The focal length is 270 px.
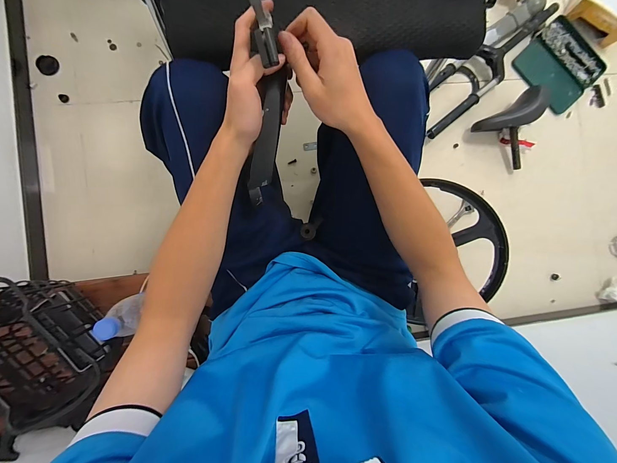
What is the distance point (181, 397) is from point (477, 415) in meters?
0.268

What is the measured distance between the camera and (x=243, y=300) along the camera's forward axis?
428 millimetres

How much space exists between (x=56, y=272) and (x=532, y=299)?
1474mm

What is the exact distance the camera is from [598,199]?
3.031 ft

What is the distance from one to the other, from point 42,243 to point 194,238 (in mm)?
740

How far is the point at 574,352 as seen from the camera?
2.781 ft

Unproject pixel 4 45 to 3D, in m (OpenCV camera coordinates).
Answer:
(-0.785, -0.480, 0.693)

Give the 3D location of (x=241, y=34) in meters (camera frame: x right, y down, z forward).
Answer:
(-0.074, -0.217, 0.296)

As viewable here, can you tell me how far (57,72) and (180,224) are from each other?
84.9 cm

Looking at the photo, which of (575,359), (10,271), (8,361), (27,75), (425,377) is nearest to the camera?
(425,377)

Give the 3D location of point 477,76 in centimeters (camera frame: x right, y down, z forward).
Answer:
(55.6, -50.9, 88.5)

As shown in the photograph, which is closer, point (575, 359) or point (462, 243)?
point (462, 243)

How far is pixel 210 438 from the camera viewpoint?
0.236 meters

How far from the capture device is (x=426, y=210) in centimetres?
33.0

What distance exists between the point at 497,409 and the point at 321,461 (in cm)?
14.0

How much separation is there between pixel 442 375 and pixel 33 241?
979mm

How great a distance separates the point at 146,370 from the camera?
267 mm

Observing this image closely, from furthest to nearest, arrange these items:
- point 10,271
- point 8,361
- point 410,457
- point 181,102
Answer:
point 10,271
point 8,361
point 181,102
point 410,457

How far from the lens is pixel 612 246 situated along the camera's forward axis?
2.988 feet

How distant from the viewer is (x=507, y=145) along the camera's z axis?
872 mm

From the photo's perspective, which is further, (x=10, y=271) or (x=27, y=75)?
(x=27, y=75)

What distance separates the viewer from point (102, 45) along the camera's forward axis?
78.8cm

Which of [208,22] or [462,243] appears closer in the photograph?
[208,22]
